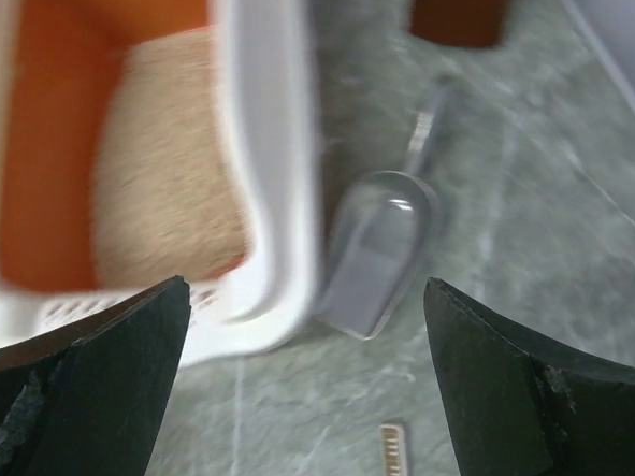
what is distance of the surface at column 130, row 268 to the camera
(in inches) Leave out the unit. 16.3
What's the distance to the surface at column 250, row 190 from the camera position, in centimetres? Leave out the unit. 27.3
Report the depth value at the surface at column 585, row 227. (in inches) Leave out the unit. 13.7
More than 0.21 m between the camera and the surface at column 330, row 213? yes
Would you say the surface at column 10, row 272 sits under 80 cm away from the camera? yes
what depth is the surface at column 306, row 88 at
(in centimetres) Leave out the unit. 30.7
